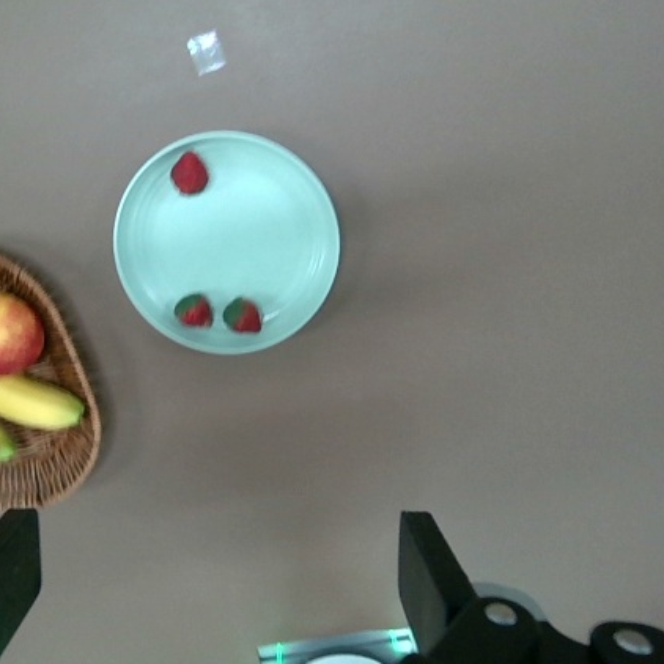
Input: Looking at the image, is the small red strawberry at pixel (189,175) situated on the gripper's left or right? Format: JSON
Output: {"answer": "left"}
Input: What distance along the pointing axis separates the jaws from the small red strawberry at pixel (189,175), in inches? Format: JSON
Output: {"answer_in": 14.3}
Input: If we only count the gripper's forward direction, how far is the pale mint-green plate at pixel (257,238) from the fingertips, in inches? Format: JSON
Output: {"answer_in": 15.7}
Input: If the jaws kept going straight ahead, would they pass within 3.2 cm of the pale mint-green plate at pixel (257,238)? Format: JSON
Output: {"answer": false}
